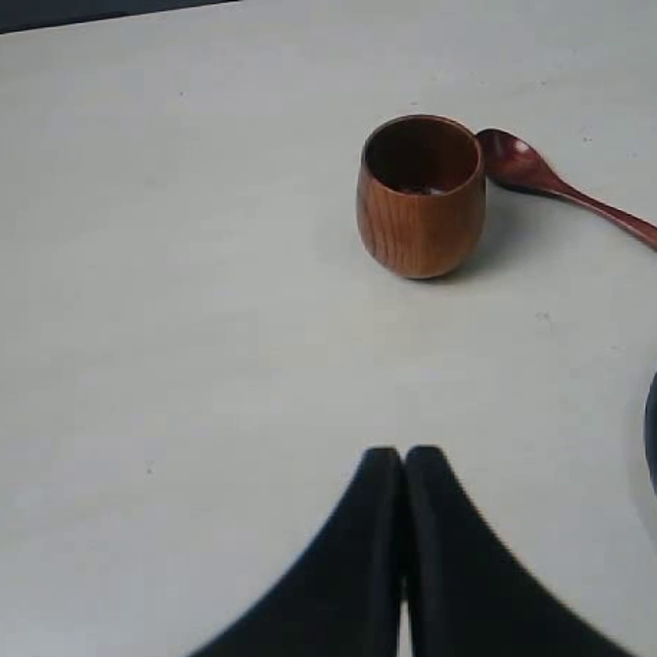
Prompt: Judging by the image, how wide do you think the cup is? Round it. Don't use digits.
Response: three inches

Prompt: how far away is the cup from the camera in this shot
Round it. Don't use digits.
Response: fourteen inches

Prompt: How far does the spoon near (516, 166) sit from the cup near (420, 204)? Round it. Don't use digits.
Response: five inches

